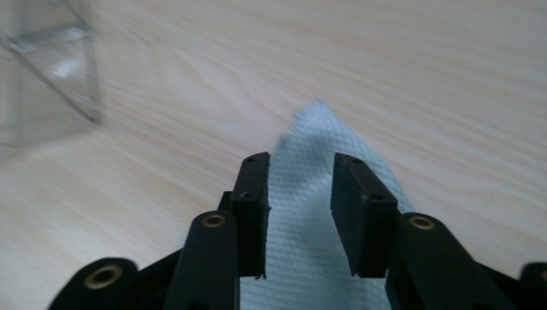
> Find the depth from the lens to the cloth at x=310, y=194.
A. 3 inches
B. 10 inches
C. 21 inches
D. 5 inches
D. 5 inches
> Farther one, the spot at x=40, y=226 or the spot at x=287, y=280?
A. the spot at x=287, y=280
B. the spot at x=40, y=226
B. the spot at x=40, y=226
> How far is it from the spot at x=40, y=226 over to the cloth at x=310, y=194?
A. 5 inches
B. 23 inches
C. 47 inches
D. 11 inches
A. 5 inches
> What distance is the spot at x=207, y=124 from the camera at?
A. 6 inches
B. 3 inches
A. 6 inches
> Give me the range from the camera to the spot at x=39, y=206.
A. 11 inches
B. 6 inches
B. 6 inches
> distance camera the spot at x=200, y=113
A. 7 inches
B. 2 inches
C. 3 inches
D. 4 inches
A. 7 inches
